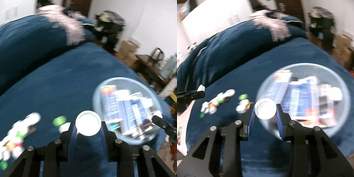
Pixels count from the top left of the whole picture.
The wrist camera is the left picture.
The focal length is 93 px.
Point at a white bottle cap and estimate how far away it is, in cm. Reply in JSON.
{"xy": [88, 125], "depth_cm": 11.5}
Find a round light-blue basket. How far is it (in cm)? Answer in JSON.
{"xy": [97, 90], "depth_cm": 29.3}
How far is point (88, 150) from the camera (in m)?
0.249
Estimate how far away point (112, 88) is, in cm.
29.4
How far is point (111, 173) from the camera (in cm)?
20.7
